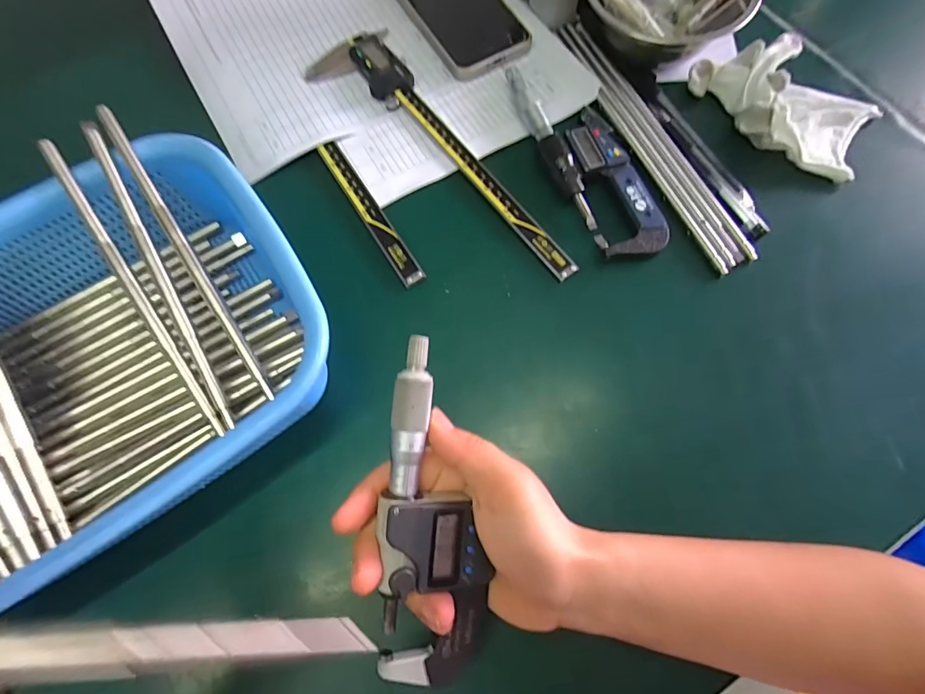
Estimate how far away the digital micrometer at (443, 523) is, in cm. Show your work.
Edge pixels: (427, 337), (425, 687)
Real size: about 16.6 cm
Size in the image = sqrt((427 - 425)^2 + (687 - 337)^2) = 350 px
Focal length: about 470 px
Distance from the camera = focal length * real size / size in the image = 470 * 16.6 / 350 = 22.3 cm
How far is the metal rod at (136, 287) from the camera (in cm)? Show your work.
Edge pixels: (42, 140), (222, 433)
Real size: about 20.1 cm
Size in the image = sqrt((222 - 42)^2 + (433 - 140)^2) = 344 px
Distance from the camera = focal length * real size / size in the image = 470 * 20.1 / 344 = 27.5 cm
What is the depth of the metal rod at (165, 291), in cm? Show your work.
Edge pixels: (87, 123), (233, 427)
Real size: about 19.8 cm
Size in the image = sqrt((233 - 87)^2 + (427 - 123)^2) = 337 px
Distance from the camera = focal length * real size / size in the image = 470 * 19.8 / 337 = 27.6 cm
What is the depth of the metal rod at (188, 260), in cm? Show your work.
Edge pixels: (100, 106), (273, 398)
Real size: about 20.0 cm
Size in the image = sqrt((273 - 100)^2 + (398 - 106)^2) = 339 px
Distance from the camera = focal length * real size / size in the image = 470 * 20.0 / 339 = 27.7 cm
